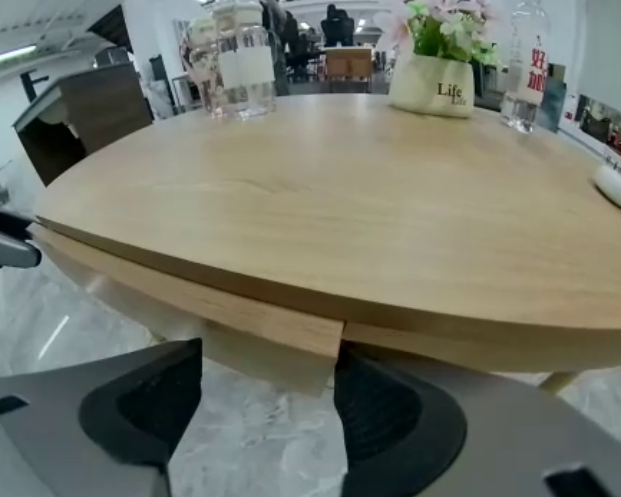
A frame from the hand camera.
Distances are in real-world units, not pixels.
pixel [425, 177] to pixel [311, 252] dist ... 8.5 cm
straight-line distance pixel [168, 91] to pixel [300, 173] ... 452.6 cm
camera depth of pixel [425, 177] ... 11.8 cm
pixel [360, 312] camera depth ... 7.0 cm
